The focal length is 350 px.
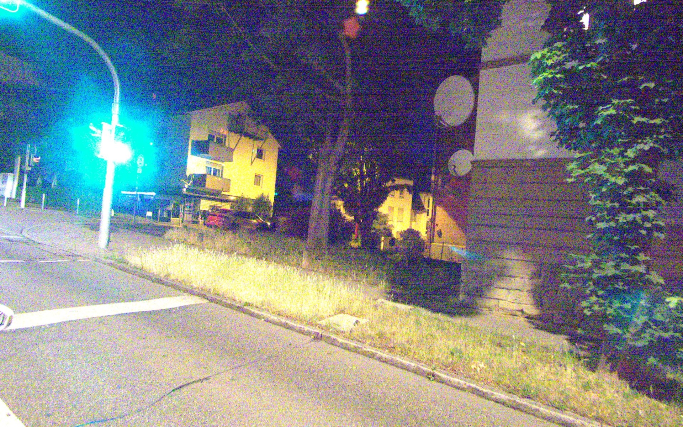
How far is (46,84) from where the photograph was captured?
20.8 meters

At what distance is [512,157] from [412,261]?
752cm

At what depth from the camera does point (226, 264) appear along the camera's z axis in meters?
7.45

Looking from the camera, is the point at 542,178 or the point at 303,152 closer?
the point at 542,178

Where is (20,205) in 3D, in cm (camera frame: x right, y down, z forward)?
(-1960, -104, 2136)

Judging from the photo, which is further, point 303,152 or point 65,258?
point 303,152

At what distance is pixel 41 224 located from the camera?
42.9 ft

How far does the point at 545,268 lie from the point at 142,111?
38677 millimetres

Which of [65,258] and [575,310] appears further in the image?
[65,258]

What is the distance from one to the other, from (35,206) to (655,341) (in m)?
28.6

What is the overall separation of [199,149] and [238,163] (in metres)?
4.63

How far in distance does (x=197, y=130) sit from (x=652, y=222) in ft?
103

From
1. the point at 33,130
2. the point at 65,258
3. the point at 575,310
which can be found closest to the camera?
the point at 575,310

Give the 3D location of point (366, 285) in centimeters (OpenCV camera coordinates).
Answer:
(56, 143, 831)

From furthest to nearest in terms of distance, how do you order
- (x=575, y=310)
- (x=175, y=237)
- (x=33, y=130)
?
(x=33, y=130)
(x=175, y=237)
(x=575, y=310)

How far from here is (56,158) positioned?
47.8 meters

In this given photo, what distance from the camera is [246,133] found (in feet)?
106

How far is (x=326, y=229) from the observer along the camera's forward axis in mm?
12085

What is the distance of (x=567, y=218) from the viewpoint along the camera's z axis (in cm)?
647

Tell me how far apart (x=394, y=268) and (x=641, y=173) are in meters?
7.73

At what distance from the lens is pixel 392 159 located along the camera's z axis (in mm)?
22764

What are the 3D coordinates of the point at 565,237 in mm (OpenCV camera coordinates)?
(4080, 253, 6450)

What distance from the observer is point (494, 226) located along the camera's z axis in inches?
279
